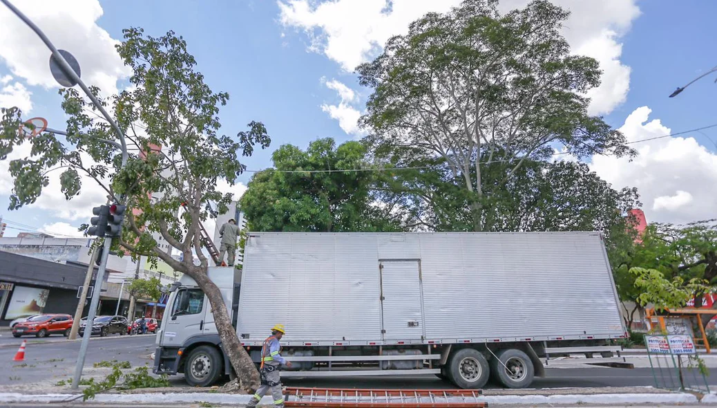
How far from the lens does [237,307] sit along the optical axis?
1020cm

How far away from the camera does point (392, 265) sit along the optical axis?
32.6ft

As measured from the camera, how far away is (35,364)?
40.9 feet

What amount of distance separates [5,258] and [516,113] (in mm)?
33440

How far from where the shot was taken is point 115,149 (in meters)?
10.5

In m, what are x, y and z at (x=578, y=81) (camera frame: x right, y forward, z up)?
(10.69, 18.80, 5.96)

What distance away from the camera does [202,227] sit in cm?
1195

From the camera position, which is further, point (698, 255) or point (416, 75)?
point (698, 255)

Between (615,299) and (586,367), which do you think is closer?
(615,299)

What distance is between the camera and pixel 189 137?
10.2m

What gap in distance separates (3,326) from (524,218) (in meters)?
35.3

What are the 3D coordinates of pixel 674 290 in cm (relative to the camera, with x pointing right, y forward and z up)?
(677, 828, -186)

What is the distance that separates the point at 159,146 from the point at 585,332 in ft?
39.9

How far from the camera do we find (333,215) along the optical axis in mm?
17562

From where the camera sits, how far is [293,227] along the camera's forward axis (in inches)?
635

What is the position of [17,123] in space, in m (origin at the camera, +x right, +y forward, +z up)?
(-6.58, 7.46, 1.55)

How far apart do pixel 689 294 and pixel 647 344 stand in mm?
1539

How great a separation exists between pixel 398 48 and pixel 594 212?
1269 cm

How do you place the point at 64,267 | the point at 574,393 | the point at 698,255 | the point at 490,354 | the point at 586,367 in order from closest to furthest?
the point at 574,393
the point at 490,354
the point at 586,367
the point at 698,255
the point at 64,267

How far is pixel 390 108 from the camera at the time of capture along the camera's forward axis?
68.6 feet

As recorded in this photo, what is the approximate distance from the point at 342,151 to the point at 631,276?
20.0 meters

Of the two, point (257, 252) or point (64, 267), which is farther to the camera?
point (64, 267)

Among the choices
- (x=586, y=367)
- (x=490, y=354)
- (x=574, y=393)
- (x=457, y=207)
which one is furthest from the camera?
(x=457, y=207)
